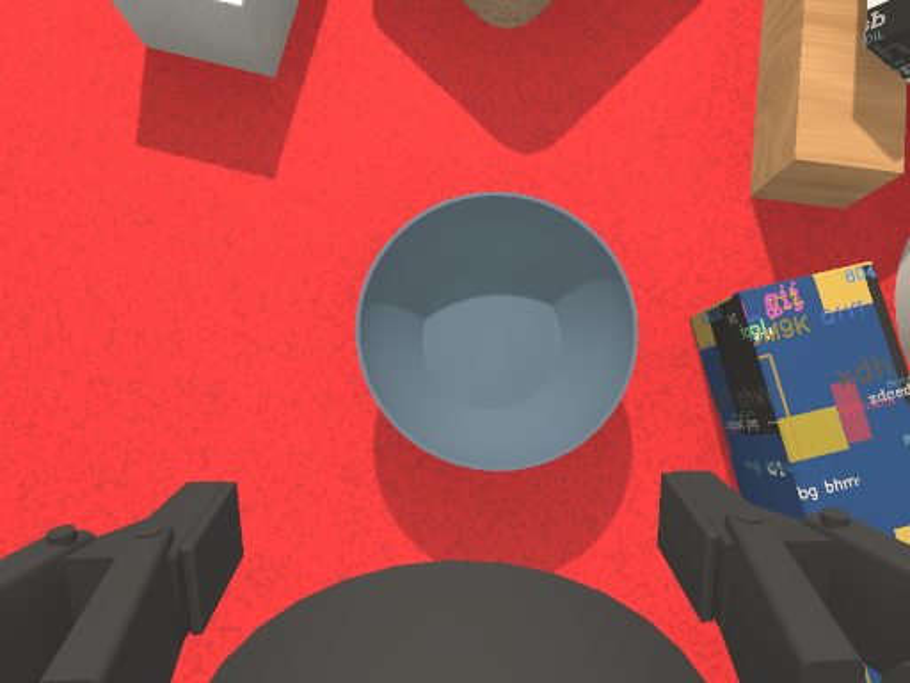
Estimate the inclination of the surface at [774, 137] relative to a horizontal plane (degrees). around 90°
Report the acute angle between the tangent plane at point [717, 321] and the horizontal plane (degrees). around 90°
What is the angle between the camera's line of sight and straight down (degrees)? around 9°
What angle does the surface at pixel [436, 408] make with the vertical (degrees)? around 42°
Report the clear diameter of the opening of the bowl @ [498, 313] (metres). around 0.08 m
